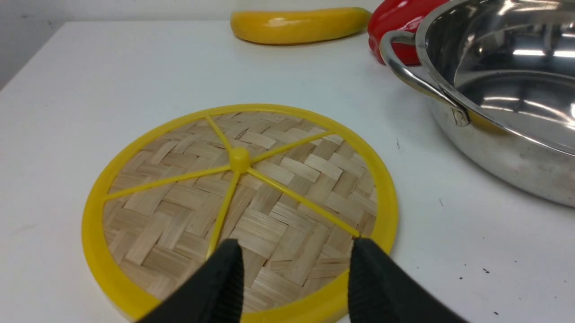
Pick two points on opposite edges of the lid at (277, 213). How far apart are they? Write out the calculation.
Actual span: about 21.3 cm
Endpoints: (85, 213), (396, 213)
Span in the image = 396 - 85 = 311 px
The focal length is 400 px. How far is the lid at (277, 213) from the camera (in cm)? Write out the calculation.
Depth = focal length * actual span / span in the image = 400 * 21.3 / 311 = 27.4 cm
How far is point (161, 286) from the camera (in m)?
0.235
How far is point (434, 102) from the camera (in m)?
0.309
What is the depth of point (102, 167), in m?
0.335
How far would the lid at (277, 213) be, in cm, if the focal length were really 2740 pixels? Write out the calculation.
Depth = focal length * actual span / span in the image = 2740 * 21.3 / 311 = 187.7 cm
